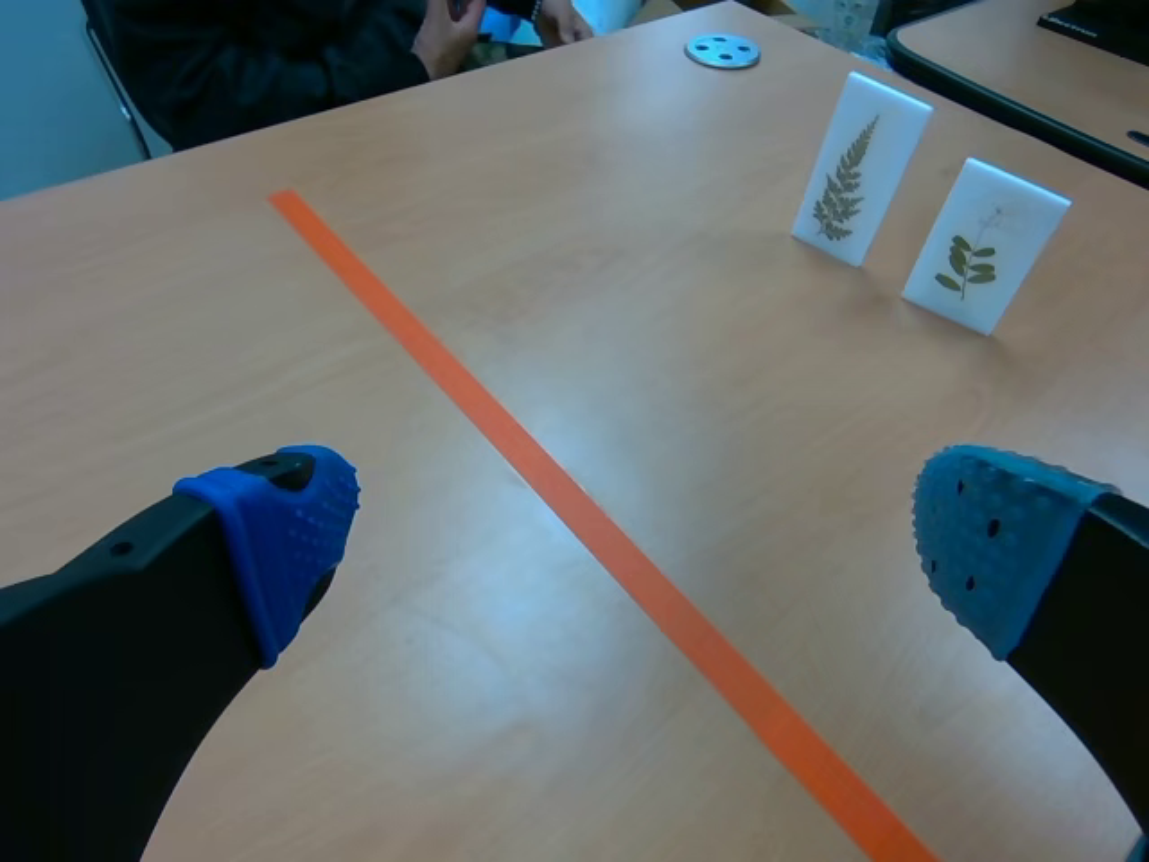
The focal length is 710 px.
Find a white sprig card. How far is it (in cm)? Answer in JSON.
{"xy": [984, 245], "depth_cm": 42.7}
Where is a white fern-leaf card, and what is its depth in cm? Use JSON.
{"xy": [860, 169], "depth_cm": 45.5}
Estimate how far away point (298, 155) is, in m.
0.538
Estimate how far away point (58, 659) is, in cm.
6.2
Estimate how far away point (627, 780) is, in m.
0.276
